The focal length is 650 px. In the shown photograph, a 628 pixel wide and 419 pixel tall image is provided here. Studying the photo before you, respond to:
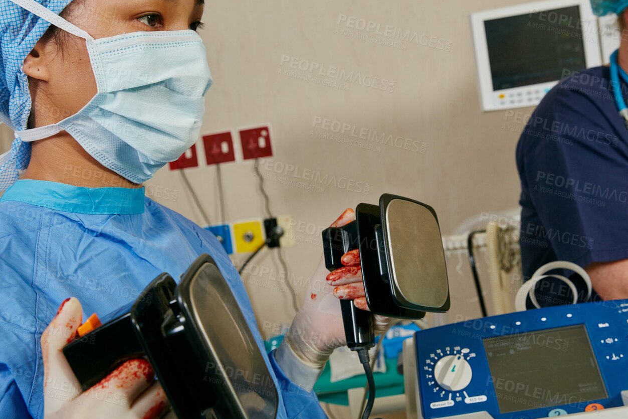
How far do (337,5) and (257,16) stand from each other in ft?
0.96

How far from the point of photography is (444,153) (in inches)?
90.1

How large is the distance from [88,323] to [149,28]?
53cm

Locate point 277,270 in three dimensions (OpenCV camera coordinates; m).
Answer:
(-0.13, 0.22, 2.39)

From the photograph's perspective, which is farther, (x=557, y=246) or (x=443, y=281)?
(x=557, y=246)

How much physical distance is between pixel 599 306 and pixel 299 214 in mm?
1474

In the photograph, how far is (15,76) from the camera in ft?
3.07

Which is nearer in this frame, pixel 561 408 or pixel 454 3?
pixel 561 408

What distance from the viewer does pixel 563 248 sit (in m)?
1.28

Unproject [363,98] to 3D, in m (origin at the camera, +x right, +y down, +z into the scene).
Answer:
(0.18, -0.40, 2.30)

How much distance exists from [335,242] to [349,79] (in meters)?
1.47

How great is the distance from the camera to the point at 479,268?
227 centimetres

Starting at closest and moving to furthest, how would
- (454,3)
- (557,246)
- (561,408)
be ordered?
1. (561,408)
2. (557,246)
3. (454,3)

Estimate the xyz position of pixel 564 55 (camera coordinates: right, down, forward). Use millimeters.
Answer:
(862, -529, 2206)

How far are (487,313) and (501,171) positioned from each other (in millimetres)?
495

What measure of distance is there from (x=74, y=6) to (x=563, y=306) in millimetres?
849

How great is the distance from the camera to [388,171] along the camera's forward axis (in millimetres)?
2317

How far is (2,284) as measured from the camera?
2.52 ft

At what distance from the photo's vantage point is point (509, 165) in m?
2.27

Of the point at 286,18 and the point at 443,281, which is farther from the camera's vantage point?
the point at 286,18

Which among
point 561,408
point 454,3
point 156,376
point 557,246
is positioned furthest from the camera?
point 454,3

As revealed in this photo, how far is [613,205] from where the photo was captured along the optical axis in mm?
1258

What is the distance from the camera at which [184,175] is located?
2.42 metres
